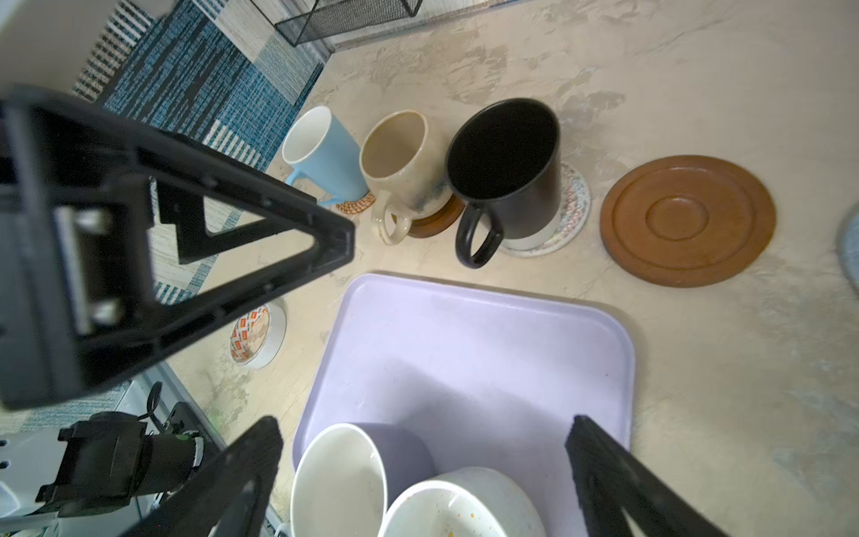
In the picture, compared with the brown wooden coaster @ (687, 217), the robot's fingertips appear lower.
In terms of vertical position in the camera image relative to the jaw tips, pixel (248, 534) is further down.
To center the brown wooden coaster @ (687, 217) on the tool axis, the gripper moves 21.3 centimeters right and 1.1 centimeters up.
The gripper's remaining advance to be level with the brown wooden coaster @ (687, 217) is 17.6 centimeters.
